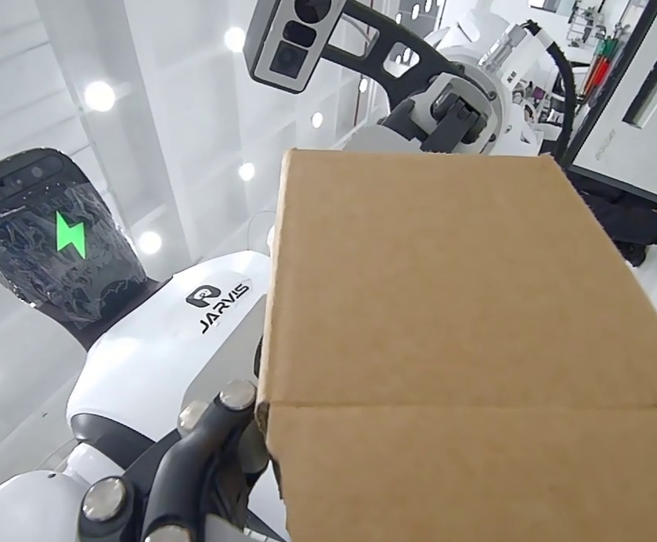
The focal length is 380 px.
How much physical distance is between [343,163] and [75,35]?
13.576 feet

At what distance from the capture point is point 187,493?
0.06m

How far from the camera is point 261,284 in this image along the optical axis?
0.40 meters

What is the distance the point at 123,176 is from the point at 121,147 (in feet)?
0.90

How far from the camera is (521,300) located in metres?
0.07

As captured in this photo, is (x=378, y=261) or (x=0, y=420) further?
(x=0, y=420)

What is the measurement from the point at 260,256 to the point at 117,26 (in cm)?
392.6

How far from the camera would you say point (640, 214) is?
165.7cm

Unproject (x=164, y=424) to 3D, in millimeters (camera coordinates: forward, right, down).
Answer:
(319, -149, 137)

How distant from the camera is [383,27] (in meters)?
0.23

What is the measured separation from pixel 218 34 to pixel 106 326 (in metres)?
4.41

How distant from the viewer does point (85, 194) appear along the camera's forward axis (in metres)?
0.47

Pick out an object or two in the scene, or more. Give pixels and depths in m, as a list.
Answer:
- carton (458,373): 0.063 m

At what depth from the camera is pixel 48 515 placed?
0.28 metres

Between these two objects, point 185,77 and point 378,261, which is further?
point 185,77

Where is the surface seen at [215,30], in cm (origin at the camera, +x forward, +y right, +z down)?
(395.4, -117.5, -244.6)

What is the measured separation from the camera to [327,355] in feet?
0.21

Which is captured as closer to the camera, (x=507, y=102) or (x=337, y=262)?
(x=337, y=262)
